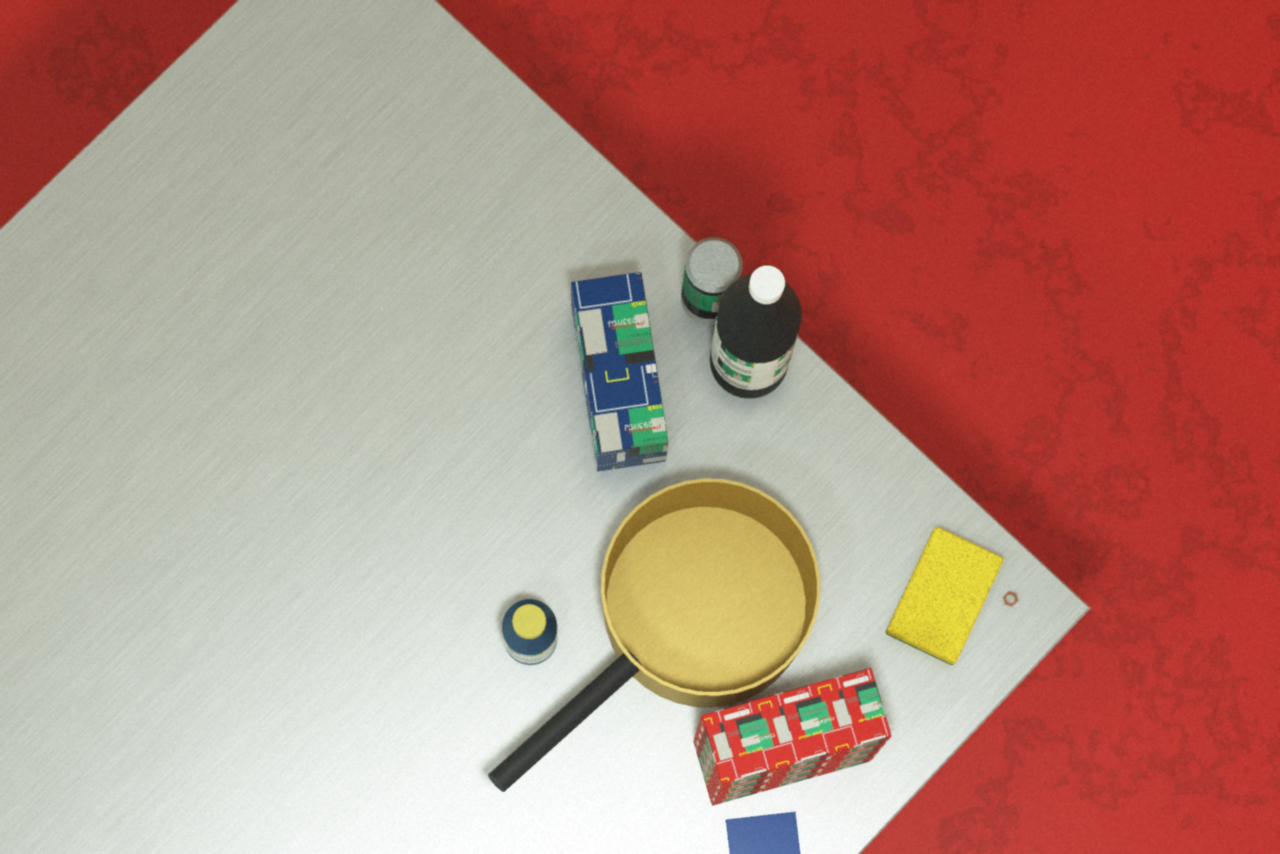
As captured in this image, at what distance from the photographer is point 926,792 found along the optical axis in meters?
3.886

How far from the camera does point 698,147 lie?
4.039m

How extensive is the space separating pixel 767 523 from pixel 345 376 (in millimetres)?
427

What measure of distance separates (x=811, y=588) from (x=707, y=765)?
0.199m

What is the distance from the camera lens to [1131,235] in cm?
402.8

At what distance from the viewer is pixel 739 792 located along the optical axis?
3052mm

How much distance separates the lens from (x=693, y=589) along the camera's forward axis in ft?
10.356

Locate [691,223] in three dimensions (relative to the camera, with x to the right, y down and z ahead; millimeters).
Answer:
(62, -244, 4020)

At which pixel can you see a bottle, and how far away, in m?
[530,632], 3.035 m

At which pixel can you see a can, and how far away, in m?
[709, 277], 3.085 m

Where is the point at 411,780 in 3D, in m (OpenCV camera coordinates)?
(-0.213, 0.329, 3.118)

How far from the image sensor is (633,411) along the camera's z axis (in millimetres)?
3100

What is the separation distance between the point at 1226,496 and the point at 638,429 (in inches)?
43.96

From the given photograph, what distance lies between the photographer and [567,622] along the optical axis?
124.08 inches

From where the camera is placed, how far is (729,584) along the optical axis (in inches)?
124.33

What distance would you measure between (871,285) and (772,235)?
133 mm

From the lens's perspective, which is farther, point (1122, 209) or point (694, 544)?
point (1122, 209)

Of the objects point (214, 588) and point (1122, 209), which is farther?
point (1122, 209)
